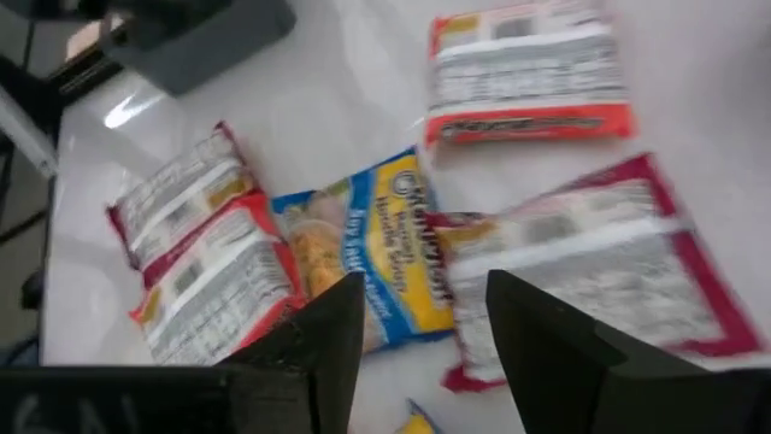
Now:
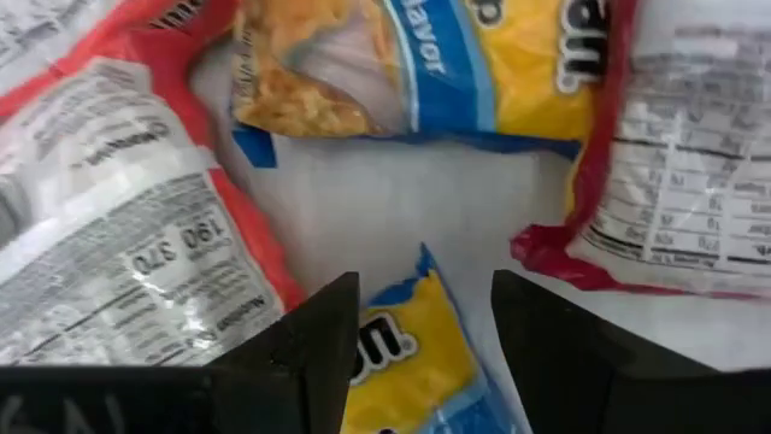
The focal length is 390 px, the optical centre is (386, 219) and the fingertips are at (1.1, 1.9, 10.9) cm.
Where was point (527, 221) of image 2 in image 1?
[444, 368]
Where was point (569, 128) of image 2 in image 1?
[447, 323]
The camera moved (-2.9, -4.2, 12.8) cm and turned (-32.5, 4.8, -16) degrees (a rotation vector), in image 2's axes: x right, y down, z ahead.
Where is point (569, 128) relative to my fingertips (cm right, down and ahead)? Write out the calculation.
Same point in image 1: (447, 323)
Lens distortion: small
Corrected for the turn = (447, 323) rotated by (32.5, -4.8, 16) degrees = (414, 107)
Parallax in x = 414 − 569 = -155 px
Pixels from centre = 414 − 386 = 28 px
Depth = (focal length × move right − pixels from centre × move ahead) / parallax = (390 × (-2.9) − 28 × 12.8) / (-155) = (-1131 − 358.4) / (-155) = -1489.4 / (-155) = 9.6 cm
Right of the camera = (x − centre x) × depth / focal length = (569 − 386) × 9.6 / 390 = 4.5 cm
Down from the camera = (y − centre y) × depth / focal length = (128 − 219) × 9.6 / 390 = -2.2 cm
Offset = (right, down, depth) − fingertips = (4.5, -2.2, 9.6) − (1.1, 1.9, 10.9) = (3.4, -4.1, -1.3) cm
Would the fingertips close on that exact spot? no
